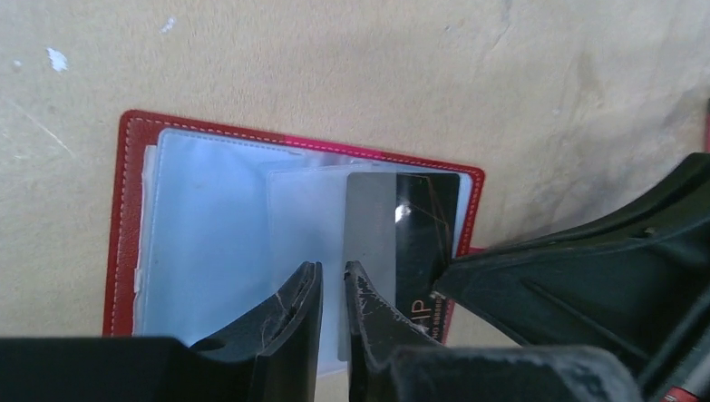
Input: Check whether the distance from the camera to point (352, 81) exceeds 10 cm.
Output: Yes
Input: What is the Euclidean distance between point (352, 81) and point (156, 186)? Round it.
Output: 9 cm
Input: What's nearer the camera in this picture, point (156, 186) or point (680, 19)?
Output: Point (156, 186)
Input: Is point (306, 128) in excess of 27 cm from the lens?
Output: No
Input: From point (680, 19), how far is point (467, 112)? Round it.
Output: 16 cm
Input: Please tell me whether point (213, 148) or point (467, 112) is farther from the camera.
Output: Point (467, 112)
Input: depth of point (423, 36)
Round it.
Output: 17 cm
